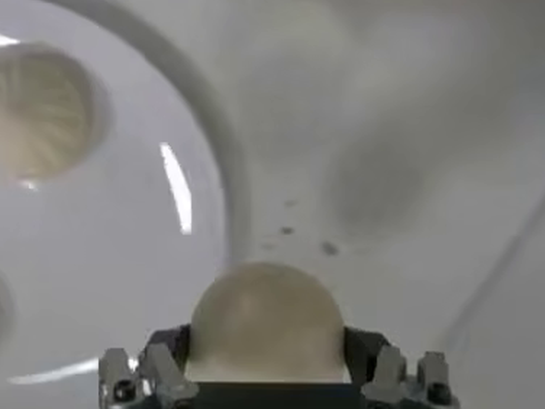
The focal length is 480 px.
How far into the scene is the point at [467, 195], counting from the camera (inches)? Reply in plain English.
It's roughly 17.0 inches from the lens.
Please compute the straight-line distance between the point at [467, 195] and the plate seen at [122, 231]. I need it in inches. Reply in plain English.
Approximately 11.6 inches.
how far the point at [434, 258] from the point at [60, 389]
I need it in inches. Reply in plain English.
Straight line: 13.1 inches.
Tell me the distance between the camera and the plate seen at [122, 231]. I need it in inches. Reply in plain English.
Estimated at 14.0 inches.
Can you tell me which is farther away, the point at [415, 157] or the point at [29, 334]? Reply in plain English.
That would be the point at [415, 157].
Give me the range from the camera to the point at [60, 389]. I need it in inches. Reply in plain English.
14.1 inches.
